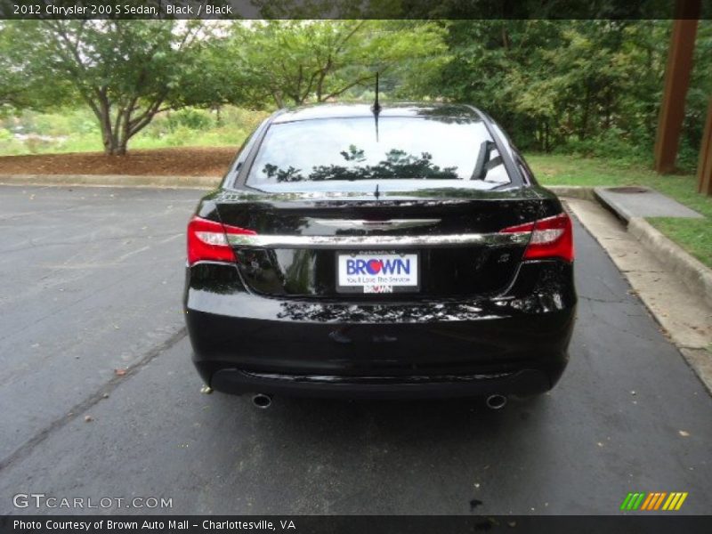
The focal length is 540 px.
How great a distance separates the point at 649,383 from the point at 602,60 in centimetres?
1267

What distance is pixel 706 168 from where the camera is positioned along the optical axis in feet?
26.6

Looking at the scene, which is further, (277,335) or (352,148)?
(352,148)

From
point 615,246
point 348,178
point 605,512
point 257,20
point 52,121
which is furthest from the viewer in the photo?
point 52,121

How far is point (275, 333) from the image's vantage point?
221 cm

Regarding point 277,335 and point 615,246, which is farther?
point 615,246

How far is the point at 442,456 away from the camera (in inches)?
97.2

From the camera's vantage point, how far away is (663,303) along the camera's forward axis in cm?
421

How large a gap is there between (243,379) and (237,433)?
510mm

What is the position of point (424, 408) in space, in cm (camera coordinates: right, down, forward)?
(36, 75, 283)

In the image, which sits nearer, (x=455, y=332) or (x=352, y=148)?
(x=455, y=332)

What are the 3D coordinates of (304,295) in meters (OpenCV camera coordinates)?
(-0.21, 0.12, 2.22)

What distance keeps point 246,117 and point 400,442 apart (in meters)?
22.7

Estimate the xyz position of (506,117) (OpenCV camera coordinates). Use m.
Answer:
(4.70, -4.67, 16.81)

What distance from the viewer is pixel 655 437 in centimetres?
257

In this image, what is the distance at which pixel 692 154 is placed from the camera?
11.7 m

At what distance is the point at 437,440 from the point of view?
258cm

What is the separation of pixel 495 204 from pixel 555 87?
13.3 metres

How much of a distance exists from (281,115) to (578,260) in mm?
3557

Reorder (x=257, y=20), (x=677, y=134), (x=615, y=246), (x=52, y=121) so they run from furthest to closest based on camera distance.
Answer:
1. (x=52, y=121)
2. (x=257, y=20)
3. (x=677, y=134)
4. (x=615, y=246)

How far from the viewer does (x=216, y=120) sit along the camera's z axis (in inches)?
890

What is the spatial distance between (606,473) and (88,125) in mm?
28467

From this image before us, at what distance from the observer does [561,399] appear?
2.93m
